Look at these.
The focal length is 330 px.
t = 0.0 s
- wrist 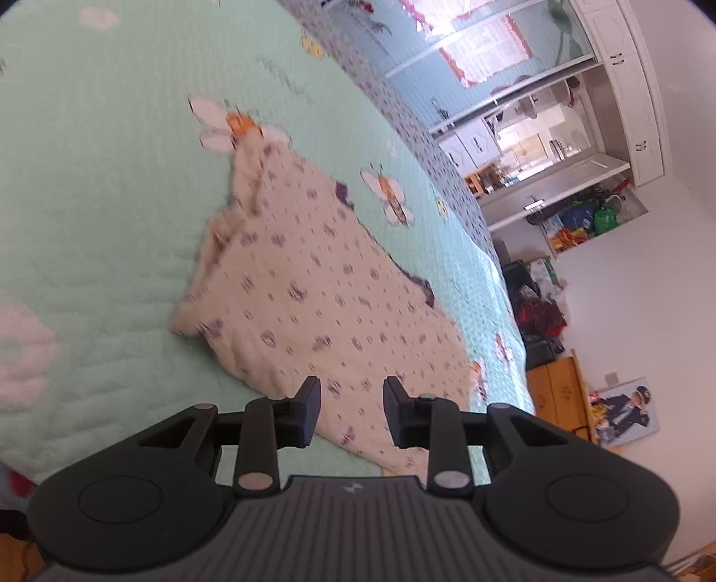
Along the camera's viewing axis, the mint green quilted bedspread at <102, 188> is 15.8 cm out.
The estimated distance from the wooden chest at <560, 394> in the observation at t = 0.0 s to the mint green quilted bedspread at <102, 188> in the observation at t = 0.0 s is 183.6 cm.
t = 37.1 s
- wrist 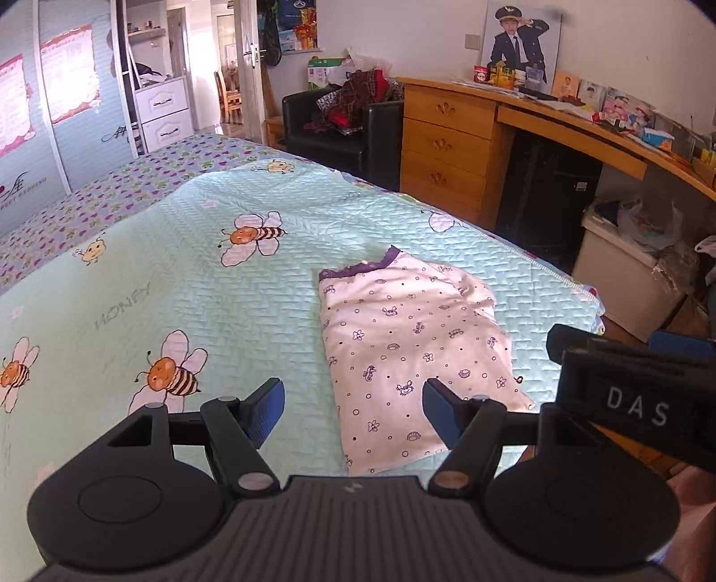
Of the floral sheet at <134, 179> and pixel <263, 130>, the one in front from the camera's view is the floral sheet at <134, 179>.
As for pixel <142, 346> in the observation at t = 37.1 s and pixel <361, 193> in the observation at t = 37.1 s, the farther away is pixel <361, 193> in the observation at t = 37.1 s.
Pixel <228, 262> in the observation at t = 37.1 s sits 52.9 cm from the camera.
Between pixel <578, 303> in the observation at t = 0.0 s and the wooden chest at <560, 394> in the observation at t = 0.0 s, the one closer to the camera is the wooden chest at <560, 394> in the observation at t = 0.0 s.
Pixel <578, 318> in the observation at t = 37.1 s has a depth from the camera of 41.3 cm.
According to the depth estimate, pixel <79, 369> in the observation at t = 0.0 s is 12.1 cm from the camera.
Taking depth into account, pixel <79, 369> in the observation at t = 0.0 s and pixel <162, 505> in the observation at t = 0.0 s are 12.2 cm apart.
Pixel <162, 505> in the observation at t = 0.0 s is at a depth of 4.9 cm.
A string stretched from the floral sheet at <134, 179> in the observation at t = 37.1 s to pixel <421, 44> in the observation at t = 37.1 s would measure 155.0 cm.
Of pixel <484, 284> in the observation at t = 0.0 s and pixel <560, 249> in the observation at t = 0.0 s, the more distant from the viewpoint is pixel <560, 249> in the observation at t = 0.0 s.
